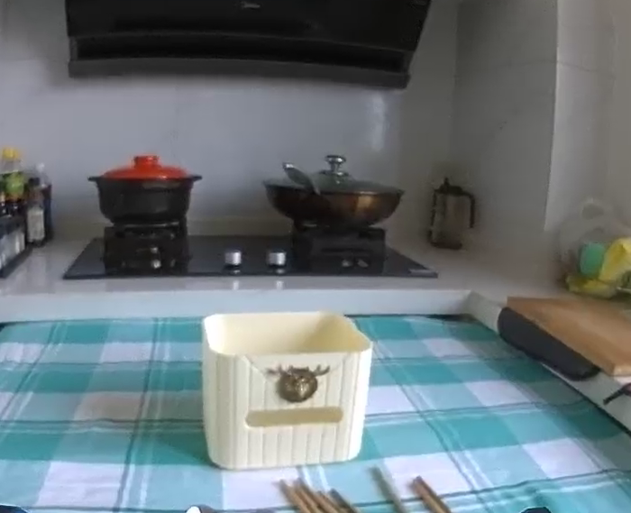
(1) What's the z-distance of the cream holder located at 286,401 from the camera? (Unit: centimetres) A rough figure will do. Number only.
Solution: 51
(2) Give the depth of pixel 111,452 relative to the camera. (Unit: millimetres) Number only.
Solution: 521
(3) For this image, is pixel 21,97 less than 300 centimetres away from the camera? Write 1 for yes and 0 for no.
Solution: 1
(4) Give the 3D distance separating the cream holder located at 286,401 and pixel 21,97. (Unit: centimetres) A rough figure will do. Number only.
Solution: 121
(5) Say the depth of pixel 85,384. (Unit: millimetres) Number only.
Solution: 666
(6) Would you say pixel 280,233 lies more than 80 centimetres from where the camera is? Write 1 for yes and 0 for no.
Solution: 1
